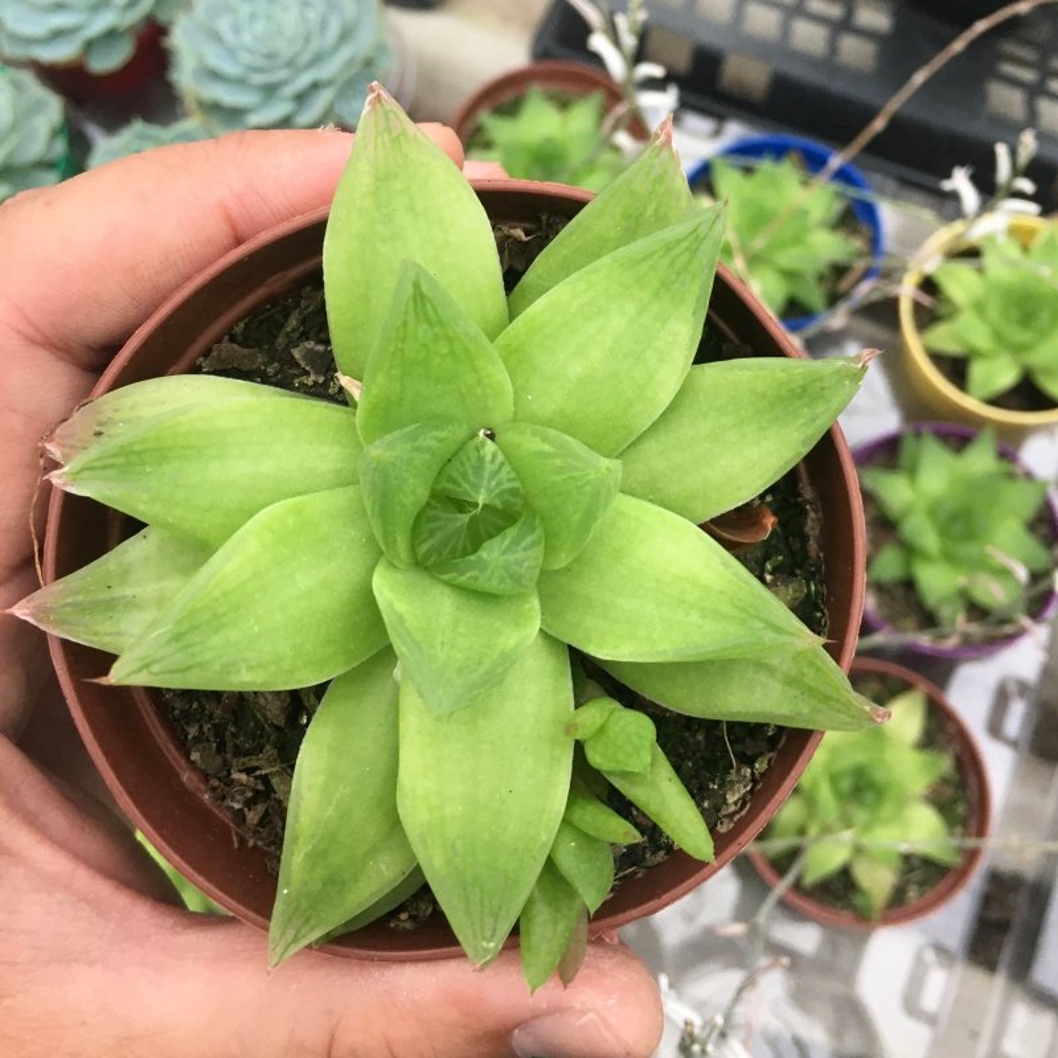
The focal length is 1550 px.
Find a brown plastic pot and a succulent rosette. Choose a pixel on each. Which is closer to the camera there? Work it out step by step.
Brown plastic pot: pixel (138, 709), depth ~ 17.9 cm
Succulent rosette: pixel (466, 545), depth ~ 15.7 cm
Comparison: 15.7 < 17.9
Closer: succulent rosette
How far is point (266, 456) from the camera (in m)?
0.16
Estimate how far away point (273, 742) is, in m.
0.18
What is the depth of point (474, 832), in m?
0.15
